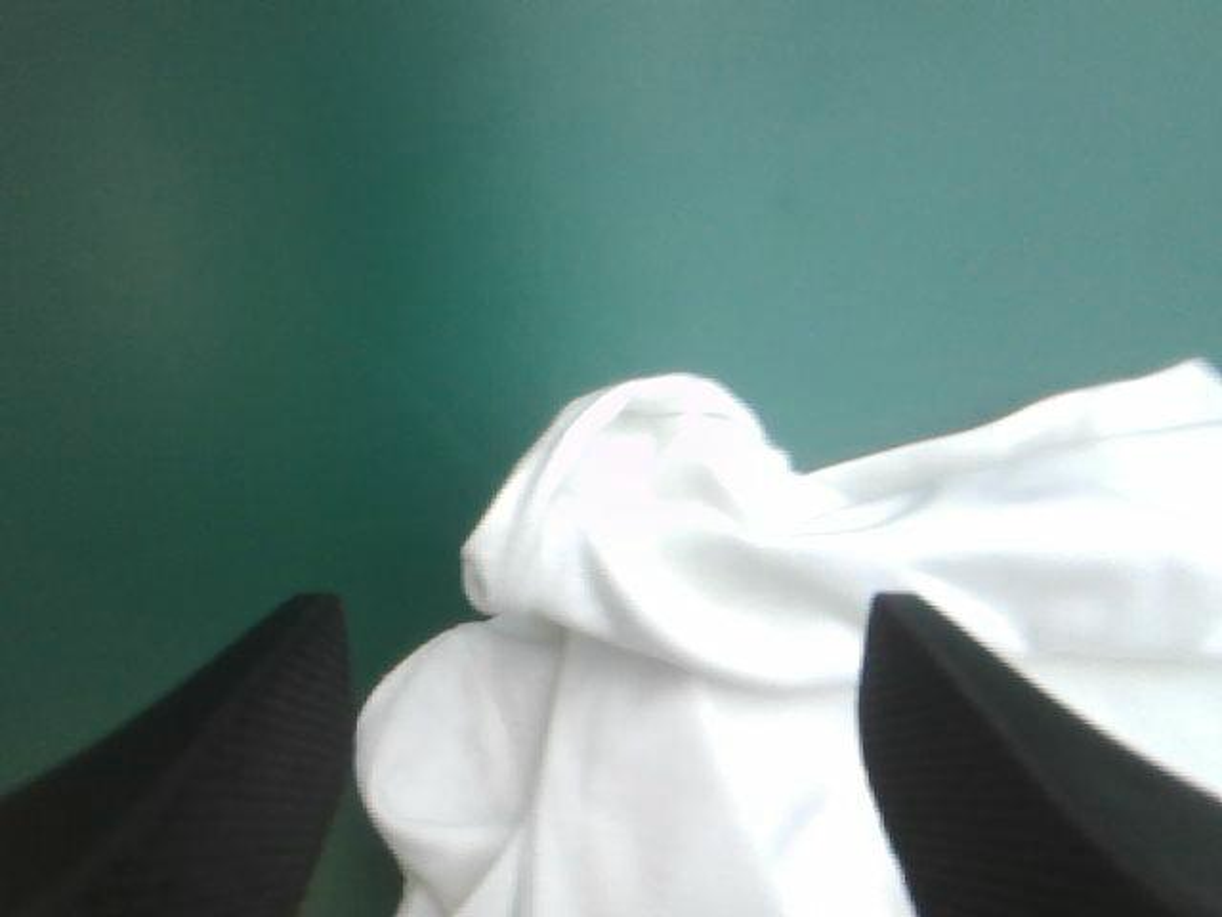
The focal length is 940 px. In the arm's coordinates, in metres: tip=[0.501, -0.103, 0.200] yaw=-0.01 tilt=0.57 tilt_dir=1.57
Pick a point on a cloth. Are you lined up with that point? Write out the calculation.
Cloth: at (631, 744)
Where the gripper would land: (617, 636)
Error right in the picture ≈ 0.002 m
Error up in the picture ≈ -0.026 m
Picture right, in the arm's axes = (cos(yaw), sin(yaw)) = (cos(-0.01), sin(-0.01)) = (1.000, -0.010)
Picture up, in the arm's axes = (-sin(yaw), cos(yaw)) = (0.010, 1.000)
Move = error right × picture right + error up × picture up = 0.002 × (1.000, -0.010) + (-0.026) × (0.010, 1.000) = (0.002, -0.026) m
New position = tip + move = (0.501, -0.103) + (0.002, -0.026) = (0.503, -0.129) m
Length of the move = √(0.002² + (-0.026)²) = 0.026 m
Lined up (within 0.02 m)? 0.026 ≥ 0.02, so no
